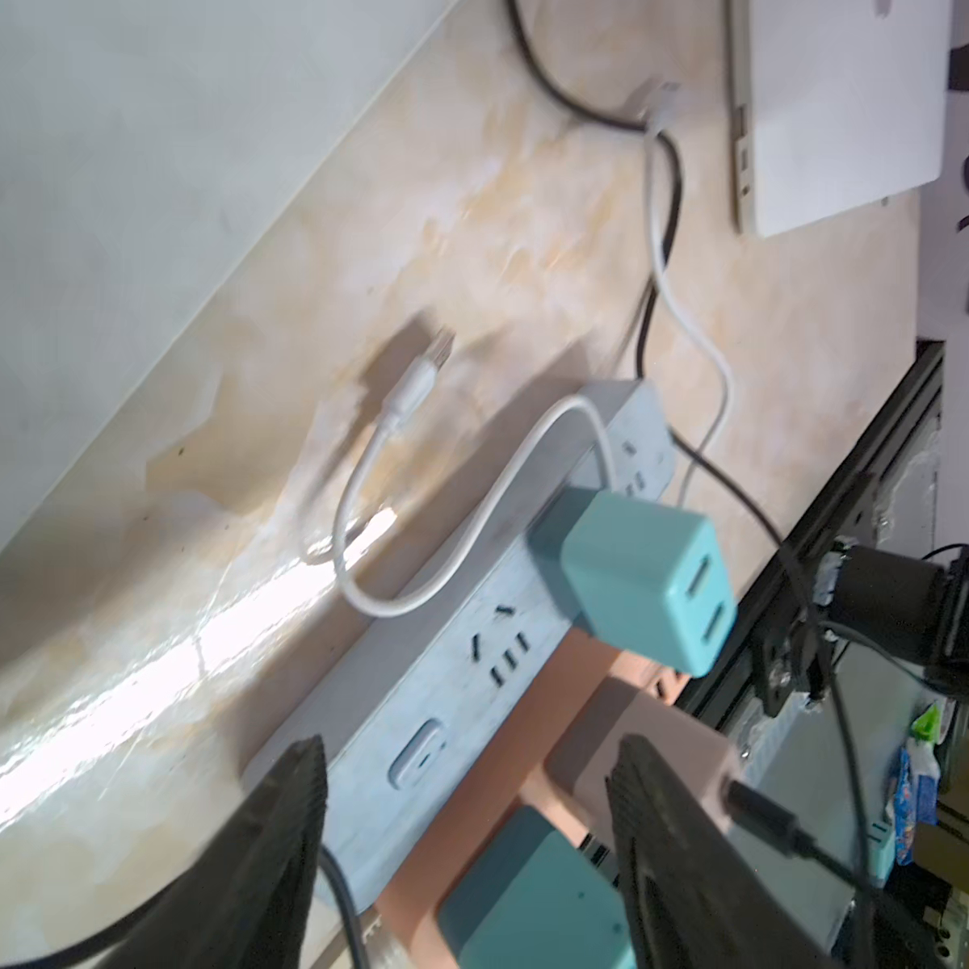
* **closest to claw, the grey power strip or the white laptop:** grey power strip
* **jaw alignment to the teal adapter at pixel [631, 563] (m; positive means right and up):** +0.044, +0.005
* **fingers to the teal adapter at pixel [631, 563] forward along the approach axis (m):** 0.052
